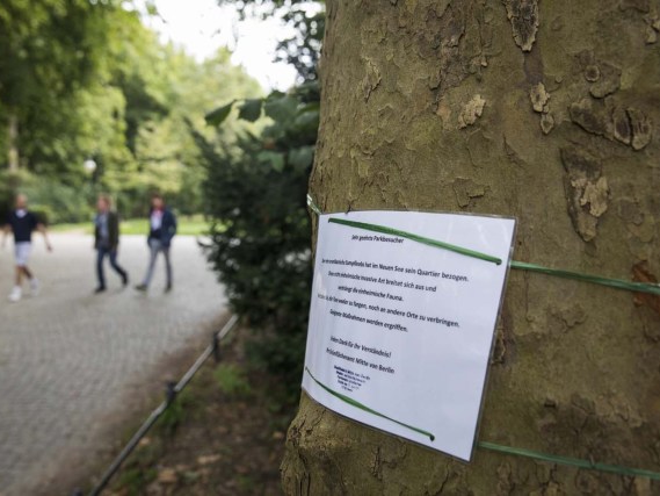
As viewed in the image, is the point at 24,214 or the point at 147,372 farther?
the point at 24,214

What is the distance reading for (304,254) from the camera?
5.09 meters

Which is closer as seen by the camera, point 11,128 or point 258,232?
point 258,232

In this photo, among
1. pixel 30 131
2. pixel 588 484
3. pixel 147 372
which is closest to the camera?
pixel 588 484

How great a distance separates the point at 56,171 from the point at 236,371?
67.4ft

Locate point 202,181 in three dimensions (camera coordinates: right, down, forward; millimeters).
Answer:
(-1328, -688, 5507)

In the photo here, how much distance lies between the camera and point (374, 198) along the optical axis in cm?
107

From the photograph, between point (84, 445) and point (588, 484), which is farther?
point (84, 445)

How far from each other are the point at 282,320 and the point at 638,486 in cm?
424

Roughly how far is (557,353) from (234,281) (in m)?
4.40

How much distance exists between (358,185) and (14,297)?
10605mm

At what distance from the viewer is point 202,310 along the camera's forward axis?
9.08 meters

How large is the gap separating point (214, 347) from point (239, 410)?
1.22 metres

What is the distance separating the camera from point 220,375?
5.55m

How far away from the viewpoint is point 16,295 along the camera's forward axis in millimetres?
9856

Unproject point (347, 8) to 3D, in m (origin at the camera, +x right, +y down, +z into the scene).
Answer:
(0.04, -0.54, 1.19)

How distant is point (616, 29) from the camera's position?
882mm

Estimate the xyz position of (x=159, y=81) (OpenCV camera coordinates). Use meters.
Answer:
(-5.28, -5.14, 16.39)

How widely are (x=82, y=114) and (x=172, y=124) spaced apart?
69.8 ft

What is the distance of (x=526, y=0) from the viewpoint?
0.94 meters

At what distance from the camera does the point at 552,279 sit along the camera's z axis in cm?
89

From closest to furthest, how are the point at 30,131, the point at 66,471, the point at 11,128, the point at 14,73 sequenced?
the point at 66,471 < the point at 14,73 < the point at 30,131 < the point at 11,128

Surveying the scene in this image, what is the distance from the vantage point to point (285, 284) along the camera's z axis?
4735 mm
